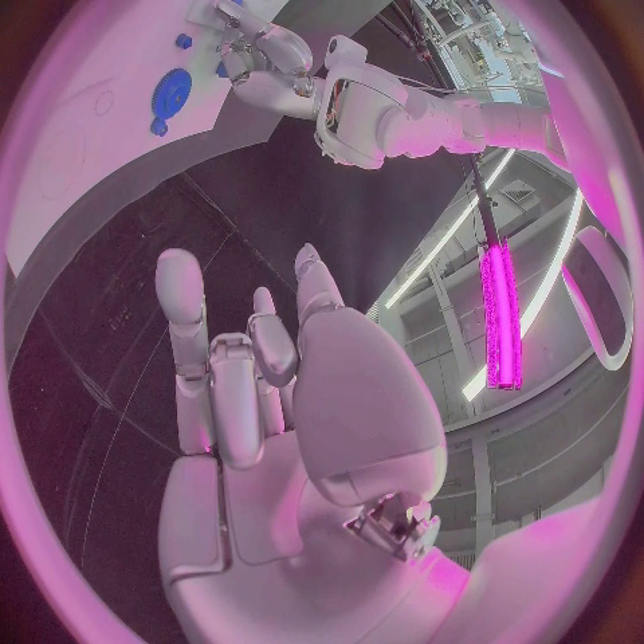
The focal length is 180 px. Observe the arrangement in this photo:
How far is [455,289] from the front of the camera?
2.415 m

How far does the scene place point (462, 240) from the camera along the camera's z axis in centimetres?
249.8

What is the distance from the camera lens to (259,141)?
518mm

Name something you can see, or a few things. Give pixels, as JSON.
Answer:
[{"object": "board", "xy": [95, 121]}]

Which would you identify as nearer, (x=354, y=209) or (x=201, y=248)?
(x=201, y=248)

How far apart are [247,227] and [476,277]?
3177 mm

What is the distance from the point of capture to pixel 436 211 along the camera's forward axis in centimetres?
108.1

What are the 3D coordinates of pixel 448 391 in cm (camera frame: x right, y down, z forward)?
(186.2, 78.4, 205.2)

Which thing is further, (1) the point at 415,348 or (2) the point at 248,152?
(1) the point at 415,348

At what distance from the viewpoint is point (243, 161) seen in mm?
700

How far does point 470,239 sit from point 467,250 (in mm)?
166

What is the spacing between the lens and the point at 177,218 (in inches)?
24.08

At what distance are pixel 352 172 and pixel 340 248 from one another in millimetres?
384

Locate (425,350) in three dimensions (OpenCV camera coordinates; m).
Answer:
(1.750, 0.379, 2.540)

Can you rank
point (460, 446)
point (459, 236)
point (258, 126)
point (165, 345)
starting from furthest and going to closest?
point (459, 236)
point (460, 446)
point (165, 345)
point (258, 126)

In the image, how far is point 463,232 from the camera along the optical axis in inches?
96.47

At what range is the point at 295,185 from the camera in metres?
0.841

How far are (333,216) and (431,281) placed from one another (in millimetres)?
2431
